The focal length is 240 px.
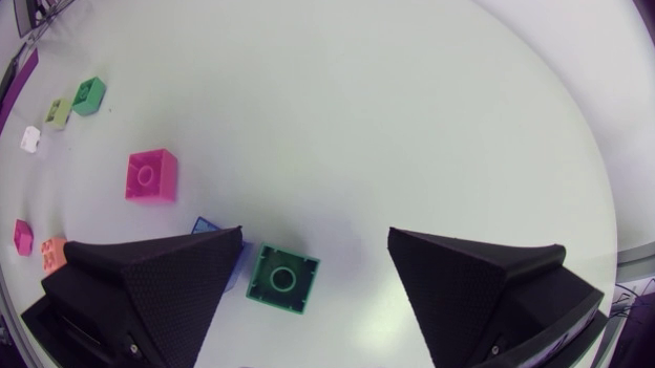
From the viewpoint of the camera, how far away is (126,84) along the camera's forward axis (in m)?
0.154

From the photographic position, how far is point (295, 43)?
0.583 ft

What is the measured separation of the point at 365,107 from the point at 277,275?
0.417ft

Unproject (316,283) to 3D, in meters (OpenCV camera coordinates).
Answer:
(-0.006, 0.059, 0.134)

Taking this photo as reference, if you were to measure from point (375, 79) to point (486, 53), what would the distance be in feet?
0.572

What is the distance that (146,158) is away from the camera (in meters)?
0.122

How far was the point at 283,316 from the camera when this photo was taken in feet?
0.416

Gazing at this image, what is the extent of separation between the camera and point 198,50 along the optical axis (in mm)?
169

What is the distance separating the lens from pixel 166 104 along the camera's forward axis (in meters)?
0.153

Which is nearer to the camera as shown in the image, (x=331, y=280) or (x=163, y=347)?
(x=163, y=347)

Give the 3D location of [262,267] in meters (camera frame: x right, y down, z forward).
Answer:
(-0.034, 0.045, 0.117)

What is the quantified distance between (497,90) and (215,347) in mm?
333

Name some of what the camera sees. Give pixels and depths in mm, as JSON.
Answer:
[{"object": "small green brick", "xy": [282, 278], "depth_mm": 118}]

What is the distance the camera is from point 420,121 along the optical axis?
0.169 m

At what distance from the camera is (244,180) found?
0.145 metres

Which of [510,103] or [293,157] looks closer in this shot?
[293,157]

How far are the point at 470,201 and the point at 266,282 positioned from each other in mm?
151

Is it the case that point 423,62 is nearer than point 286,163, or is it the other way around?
point 286,163
